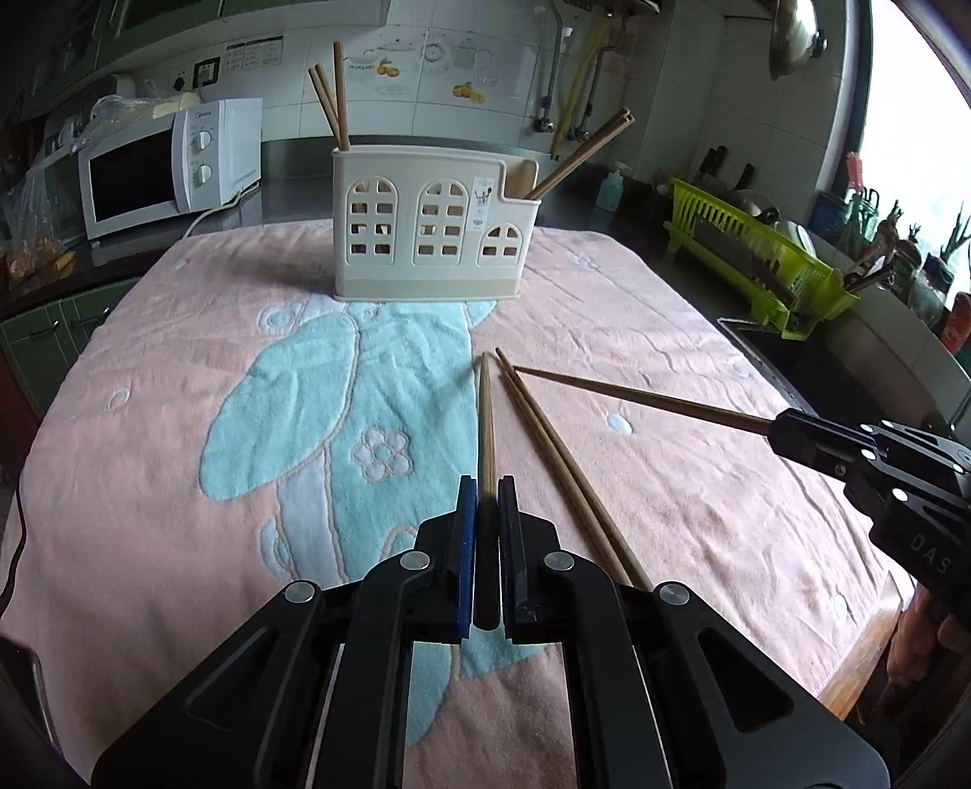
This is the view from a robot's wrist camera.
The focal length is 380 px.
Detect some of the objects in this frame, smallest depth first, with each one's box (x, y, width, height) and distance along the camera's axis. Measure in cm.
white plastic basket: [333, 145, 207, 156], 30.0 cm
soap dispenser bottle: [595, 162, 35, 50], 97.9 cm

